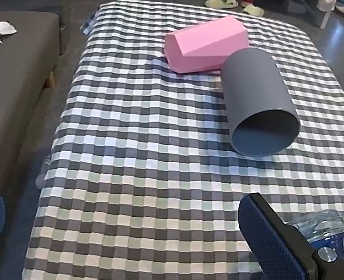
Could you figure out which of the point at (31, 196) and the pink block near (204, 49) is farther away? point at (31, 196)
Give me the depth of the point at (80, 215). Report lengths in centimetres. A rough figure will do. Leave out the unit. 22
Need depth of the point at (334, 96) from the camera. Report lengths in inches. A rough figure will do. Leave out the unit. 15
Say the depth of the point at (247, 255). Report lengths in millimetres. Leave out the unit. 222
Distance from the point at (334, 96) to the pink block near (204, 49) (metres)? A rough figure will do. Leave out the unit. 0.22
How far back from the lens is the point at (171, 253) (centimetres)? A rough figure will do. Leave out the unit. 21
